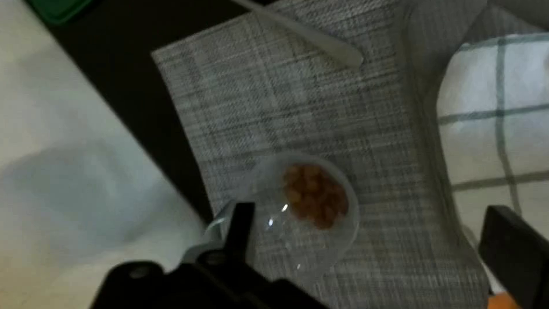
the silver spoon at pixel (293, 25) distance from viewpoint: 11.7 inches
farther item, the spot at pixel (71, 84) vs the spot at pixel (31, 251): the spot at pixel (71, 84)
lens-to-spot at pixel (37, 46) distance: 16.2 inches
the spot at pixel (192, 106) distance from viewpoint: 14.7 inches
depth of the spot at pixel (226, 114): 14.1 inches
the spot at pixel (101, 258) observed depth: 13.9 inches
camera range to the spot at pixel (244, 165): 14.5 inches
